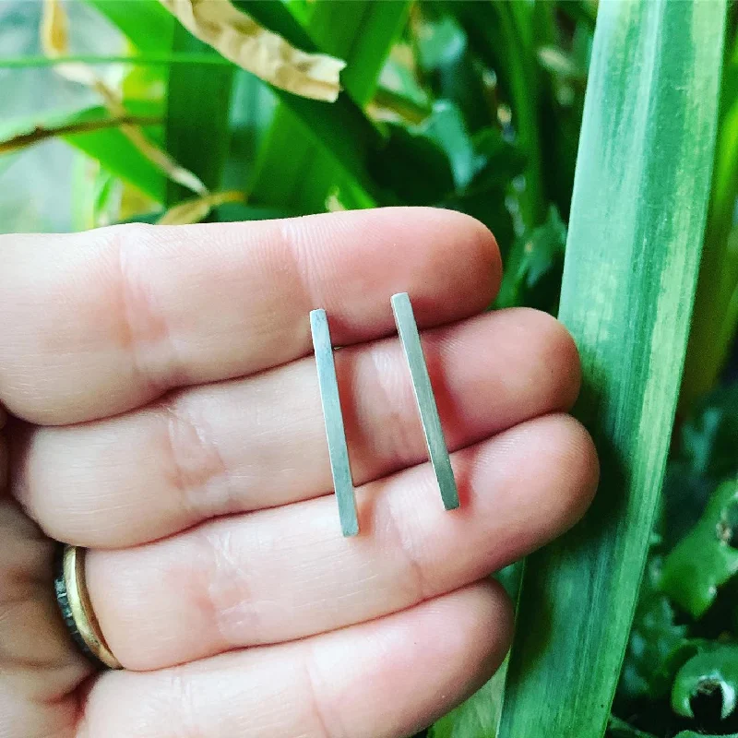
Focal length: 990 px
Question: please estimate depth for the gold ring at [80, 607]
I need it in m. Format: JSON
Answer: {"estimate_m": 0.141}

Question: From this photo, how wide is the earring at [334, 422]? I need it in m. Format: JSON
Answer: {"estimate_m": 0.002}

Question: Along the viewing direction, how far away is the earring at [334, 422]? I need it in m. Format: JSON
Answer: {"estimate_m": 0.126}

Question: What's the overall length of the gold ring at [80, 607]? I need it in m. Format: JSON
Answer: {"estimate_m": 0.019}

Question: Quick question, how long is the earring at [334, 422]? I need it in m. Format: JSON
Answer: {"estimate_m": 0.029}

